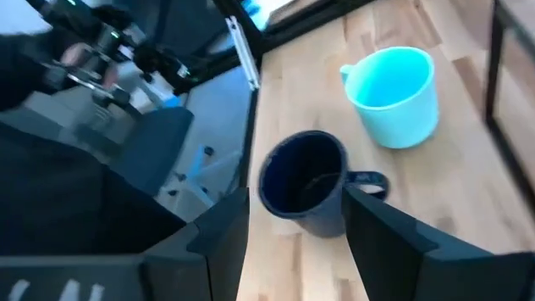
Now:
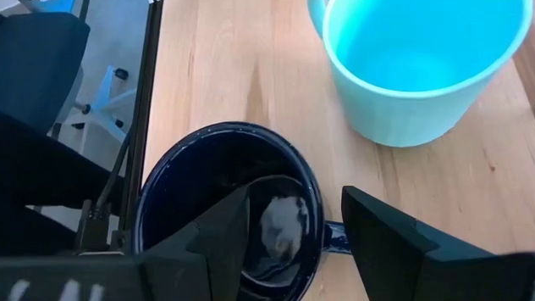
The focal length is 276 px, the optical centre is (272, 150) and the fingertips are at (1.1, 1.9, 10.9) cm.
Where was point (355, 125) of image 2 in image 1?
[376, 140]
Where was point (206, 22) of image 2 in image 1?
[287, 97]
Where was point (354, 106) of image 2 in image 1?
[372, 125]
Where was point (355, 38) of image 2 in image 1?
[368, 92]
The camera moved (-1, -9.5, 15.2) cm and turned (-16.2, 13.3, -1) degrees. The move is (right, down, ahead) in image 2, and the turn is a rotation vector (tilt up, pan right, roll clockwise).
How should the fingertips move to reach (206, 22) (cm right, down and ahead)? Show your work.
In image 1: (287, 97)
Lens distortion: small
Without the rotation = (287, 97) rotated by (16.2, -13.3, 1) degrees = (222, 7)
Parallax in x = 222 − 206 = 16 px
Pixels from centre = 222 − 272 = -50 px
Depth = (focal length × move right − pixels from centre × move ahead) / parallax = (276 × (-1) − (-50) × 15.2) / 16 = (-276 − (-760)) / 16 = 484 / 16 = 30.2 cm
Right of the camera = (x − centre x) × depth / focal length = (206 − 272) × 30.2 / 276 = -7.2 cm
Down from the camera = (y − centre y) × depth / focal length = (22 − 150) × 30.2 / 276 = -14.0 cm
From the fingertips = (right, down, depth) − fingertips = (-7.2, -14.0, 30.2) − (1.1, 1.9, 10.9) = (-8.3, -15.9, 19.3) cm
Between the fingers? no
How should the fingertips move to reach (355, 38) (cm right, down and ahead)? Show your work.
In image 1: (368, 92)
Lens distortion: small
Without the rotation = (368, 92) rotated by (16.2, -13.3, 1) degrees = (308, 10)
Parallax in x = 308 − 355 = -47 px
Pixels from centre = 308 − 272 = 36 px
Depth = (focal length × move right − pixels from centre × move ahead) / parallax = (276 × (-1) − 36 × 15.2) / (-47) = (-276 − 547.2) / (-47) = -823.2 / (-47) = 17.5 cm
Right of the camera = (x − centre x) × depth / focal length = (355 − 272) × 17.5 / 276 = 5.3 cm
Down from the camera = (y − centre y) × depth / focal length = (38 − 150) × 17.5 / 276 = -7.1 cm
From the fingertips = (right, down, depth) − fingertips = (5.3, -7.1, 17.5) − (1.1, 1.9, 10.9) = (4.2, -9.0, 6.6) cm
Between the fingers? no
